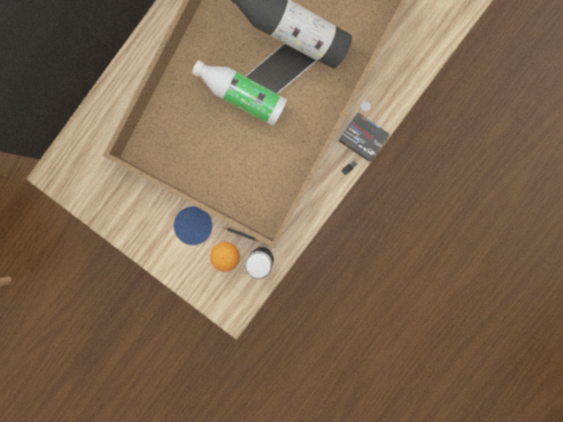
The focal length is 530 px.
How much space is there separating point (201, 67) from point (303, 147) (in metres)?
0.269

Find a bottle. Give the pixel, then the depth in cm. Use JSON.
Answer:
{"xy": [241, 91], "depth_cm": 105.3}

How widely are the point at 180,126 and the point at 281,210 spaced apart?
28.5 cm

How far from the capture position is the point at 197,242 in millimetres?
1130

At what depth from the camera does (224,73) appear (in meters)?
1.048

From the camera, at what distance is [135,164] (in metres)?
1.131

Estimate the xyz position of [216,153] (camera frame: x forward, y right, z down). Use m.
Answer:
(1.130, -0.140, -0.125)

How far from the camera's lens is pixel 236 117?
112.9 cm

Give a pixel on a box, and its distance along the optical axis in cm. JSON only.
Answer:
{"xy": [364, 137], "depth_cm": 110.2}

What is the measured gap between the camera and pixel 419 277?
1.804m

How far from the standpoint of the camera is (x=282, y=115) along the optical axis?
44.42 inches

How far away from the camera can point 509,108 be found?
1.799 meters

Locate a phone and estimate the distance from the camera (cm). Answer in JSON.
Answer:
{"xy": [281, 69], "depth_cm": 112.0}

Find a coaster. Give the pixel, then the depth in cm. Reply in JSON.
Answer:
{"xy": [193, 225], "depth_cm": 113.0}

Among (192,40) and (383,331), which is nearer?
(192,40)

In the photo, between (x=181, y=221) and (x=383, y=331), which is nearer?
(x=181, y=221)

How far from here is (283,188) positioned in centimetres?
112.9

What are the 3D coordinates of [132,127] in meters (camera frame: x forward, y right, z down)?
(1.111, -0.319, -0.180)

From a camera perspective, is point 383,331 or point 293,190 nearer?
point 293,190

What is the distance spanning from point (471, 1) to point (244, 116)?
1.749 ft

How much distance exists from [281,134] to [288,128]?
0.021 m
